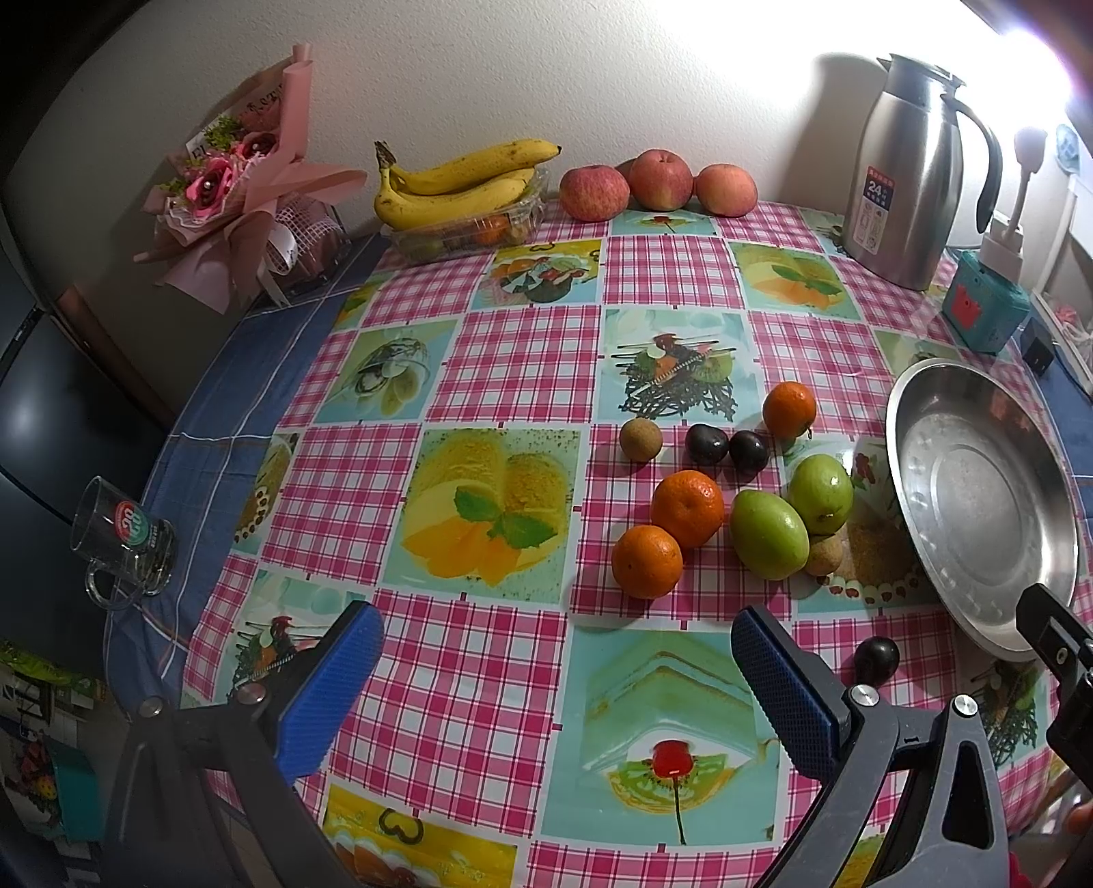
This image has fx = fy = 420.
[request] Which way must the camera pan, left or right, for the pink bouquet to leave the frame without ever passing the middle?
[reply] right
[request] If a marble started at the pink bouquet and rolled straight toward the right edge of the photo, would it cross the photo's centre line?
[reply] yes
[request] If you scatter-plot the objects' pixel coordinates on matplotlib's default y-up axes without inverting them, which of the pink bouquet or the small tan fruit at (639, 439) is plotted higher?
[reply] the small tan fruit
